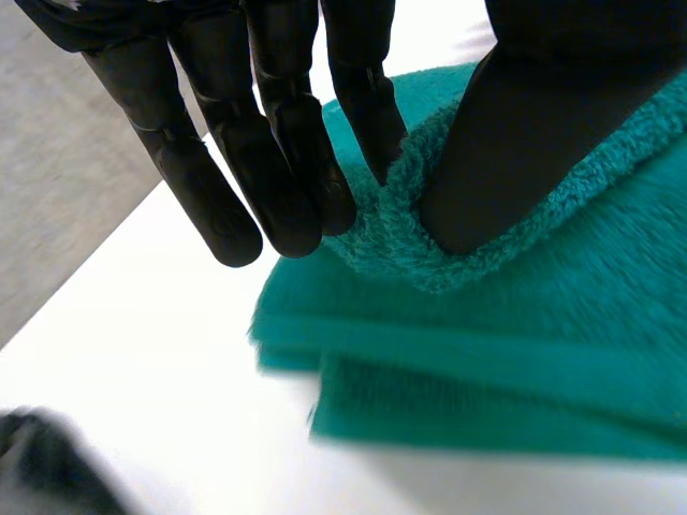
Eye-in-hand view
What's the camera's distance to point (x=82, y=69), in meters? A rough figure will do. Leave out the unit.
0.49

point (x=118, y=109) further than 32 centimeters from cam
yes

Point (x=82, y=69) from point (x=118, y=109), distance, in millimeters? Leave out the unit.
56

